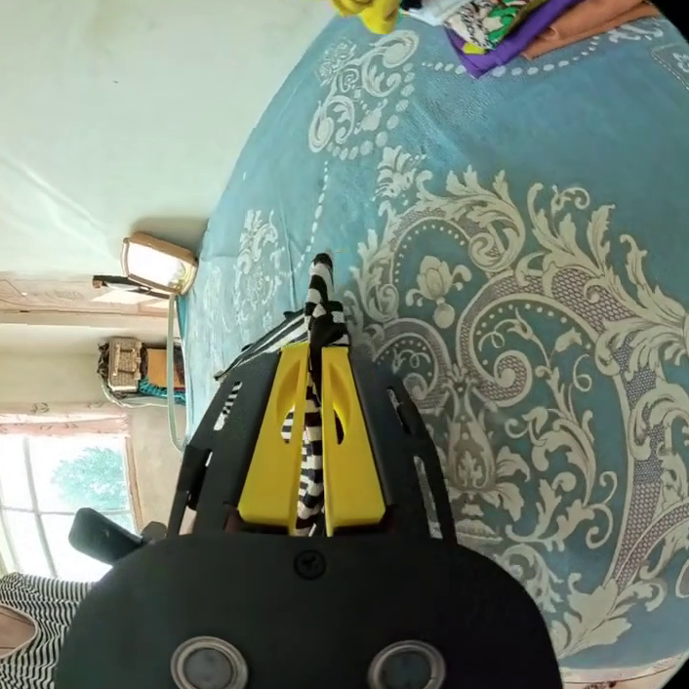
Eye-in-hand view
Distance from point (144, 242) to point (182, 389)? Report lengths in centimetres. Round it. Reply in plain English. Looks like 187 cm.
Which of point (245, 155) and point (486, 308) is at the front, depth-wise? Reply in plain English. The closer one is point (486, 308).
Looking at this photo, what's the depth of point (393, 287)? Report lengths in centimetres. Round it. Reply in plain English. 23 cm from the camera.
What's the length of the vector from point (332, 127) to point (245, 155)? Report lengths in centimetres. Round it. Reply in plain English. My estimate is 39 cm.
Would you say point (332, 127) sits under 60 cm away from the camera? Yes
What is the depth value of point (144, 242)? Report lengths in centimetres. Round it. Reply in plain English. Estimated at 82 cm.
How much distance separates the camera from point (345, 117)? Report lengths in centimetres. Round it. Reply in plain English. 28 cm, roughly.
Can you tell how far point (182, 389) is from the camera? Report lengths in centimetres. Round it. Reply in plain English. Roughly 229 cm from the viewpoint.
